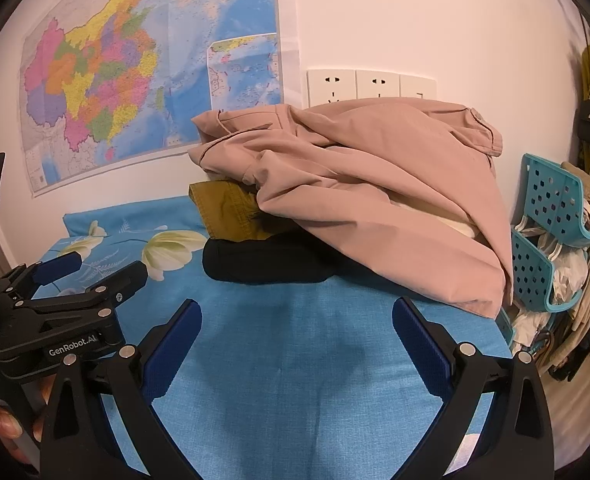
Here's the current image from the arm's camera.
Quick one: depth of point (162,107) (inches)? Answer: 14.0 inches
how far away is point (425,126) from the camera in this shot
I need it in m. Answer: 0.244 metres
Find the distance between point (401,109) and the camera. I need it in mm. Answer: 258 millimetres
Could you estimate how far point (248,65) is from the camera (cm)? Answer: 32.6 centimetres
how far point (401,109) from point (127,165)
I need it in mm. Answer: 542 millimetres
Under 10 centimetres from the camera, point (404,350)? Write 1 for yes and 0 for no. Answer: 0
